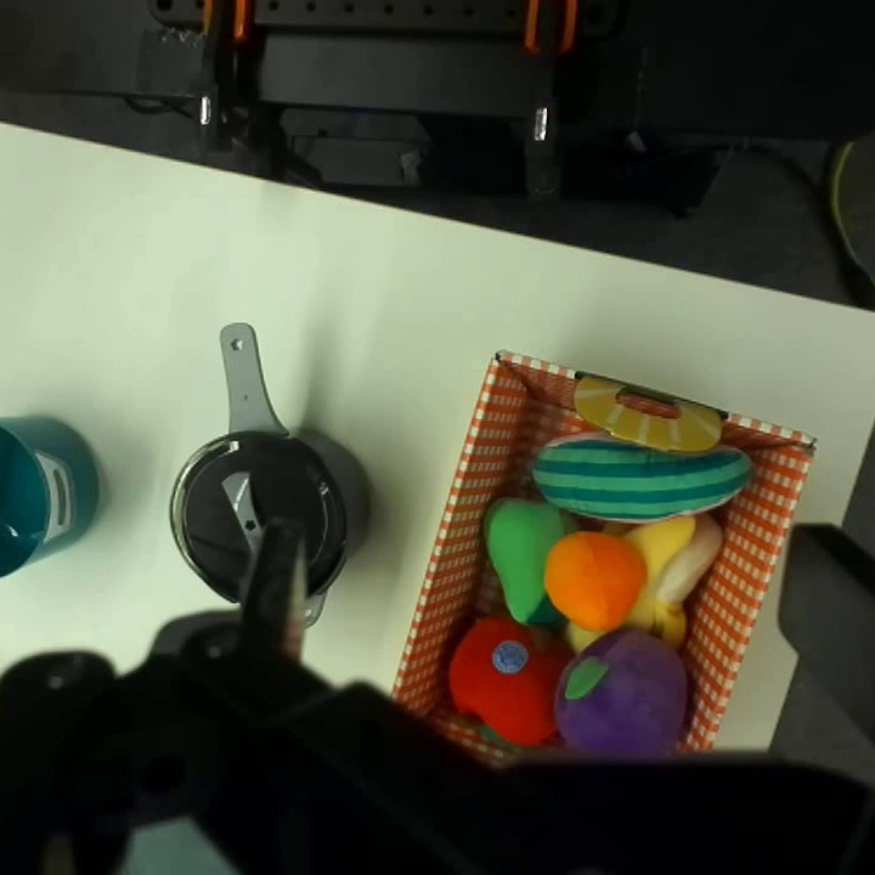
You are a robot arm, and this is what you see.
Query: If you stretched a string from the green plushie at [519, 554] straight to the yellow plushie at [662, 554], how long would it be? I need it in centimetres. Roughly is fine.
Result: 8
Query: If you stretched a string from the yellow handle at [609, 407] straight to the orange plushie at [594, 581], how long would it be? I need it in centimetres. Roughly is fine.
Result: 10
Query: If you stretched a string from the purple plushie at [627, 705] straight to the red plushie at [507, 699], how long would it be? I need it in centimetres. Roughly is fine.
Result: 9
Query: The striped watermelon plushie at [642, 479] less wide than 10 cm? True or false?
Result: True.
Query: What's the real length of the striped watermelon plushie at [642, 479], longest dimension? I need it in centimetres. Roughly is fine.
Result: 13
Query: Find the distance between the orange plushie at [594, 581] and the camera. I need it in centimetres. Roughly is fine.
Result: 51
